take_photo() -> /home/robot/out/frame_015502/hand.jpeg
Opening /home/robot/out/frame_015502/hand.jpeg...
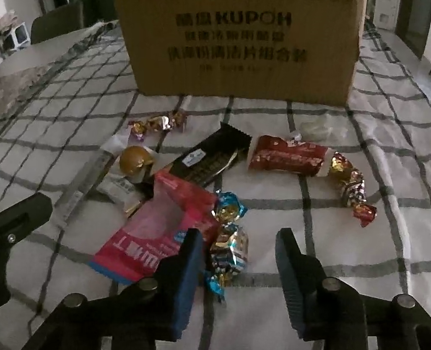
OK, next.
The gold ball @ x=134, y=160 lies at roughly 20 cm from the camera.
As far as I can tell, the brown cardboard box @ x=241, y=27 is 19 cm from the camera.
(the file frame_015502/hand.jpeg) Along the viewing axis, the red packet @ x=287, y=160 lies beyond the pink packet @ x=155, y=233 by 4 cm.
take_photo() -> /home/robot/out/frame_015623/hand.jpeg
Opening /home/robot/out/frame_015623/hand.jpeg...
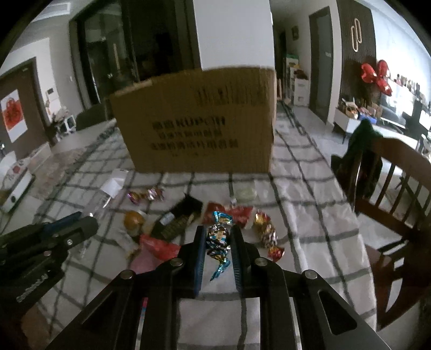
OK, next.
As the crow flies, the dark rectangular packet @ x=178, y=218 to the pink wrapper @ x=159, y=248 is 5 cm.
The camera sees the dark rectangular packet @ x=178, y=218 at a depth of 19 cm.
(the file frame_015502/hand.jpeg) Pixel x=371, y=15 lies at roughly 243 cm from the camera.
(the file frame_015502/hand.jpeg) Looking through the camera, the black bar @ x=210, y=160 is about 19 cm away.
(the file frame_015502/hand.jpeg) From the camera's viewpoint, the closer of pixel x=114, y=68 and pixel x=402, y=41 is pixel x=114, y=68.
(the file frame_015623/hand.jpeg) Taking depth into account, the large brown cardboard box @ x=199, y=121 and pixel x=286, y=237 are 17 cm apart.
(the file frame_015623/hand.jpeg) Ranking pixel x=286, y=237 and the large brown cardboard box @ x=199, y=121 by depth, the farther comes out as the large brown cardboard box @ x=199, y=121.
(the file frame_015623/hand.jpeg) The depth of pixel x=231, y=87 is 16 cm.
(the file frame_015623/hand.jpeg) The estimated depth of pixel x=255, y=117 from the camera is 18 cm.
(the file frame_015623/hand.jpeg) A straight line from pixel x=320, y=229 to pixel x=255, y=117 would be 15 cm long.
